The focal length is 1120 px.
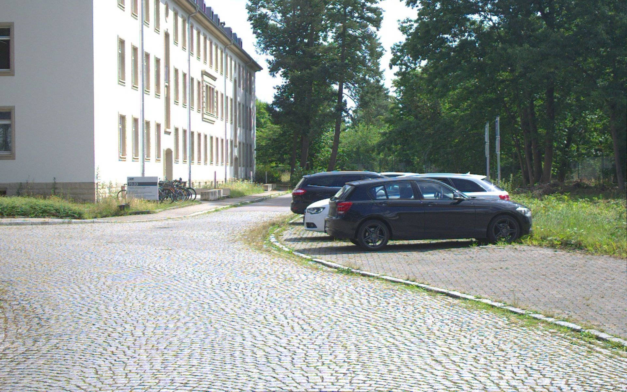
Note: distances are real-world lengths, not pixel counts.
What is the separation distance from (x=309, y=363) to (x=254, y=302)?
4.30m

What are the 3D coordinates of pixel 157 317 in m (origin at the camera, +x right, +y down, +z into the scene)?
(-1.63, 1.32, 11.80)

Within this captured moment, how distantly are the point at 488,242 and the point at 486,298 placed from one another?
9.22 metres

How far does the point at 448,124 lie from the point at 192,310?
57.1m

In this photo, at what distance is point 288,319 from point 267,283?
12.6 ft

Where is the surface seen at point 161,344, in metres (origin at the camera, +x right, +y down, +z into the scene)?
(-1.32, 1.34, 9.88)

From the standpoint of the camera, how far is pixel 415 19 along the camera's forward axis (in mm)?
76642

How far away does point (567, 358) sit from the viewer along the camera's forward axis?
9405 mm

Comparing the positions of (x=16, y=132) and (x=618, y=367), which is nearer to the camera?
(x=618, y=367)

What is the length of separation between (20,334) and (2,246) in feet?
41.9

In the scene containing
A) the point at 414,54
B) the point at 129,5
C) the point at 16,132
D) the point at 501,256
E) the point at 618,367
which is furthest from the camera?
the point at 414,54

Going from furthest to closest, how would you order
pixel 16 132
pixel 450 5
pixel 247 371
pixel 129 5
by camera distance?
1. pixel 450 5
2. pixel 129 5
3. pixel 16 132
4. pixel 247 371

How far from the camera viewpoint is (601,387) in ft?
26.6

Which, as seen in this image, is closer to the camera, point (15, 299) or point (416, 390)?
point (416, 390)

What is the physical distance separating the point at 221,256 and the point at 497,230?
233 inches

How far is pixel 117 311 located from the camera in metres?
12.5

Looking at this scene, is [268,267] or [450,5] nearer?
[268,267]

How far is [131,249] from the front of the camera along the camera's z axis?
22.1 meters

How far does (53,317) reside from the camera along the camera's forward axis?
12352mm

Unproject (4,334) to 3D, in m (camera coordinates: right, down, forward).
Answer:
(-3.08, 1.42, 11.25)

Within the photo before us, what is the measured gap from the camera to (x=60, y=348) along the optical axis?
9900mm

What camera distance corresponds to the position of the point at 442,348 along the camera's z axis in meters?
9.71

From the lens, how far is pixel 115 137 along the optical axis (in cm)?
4918
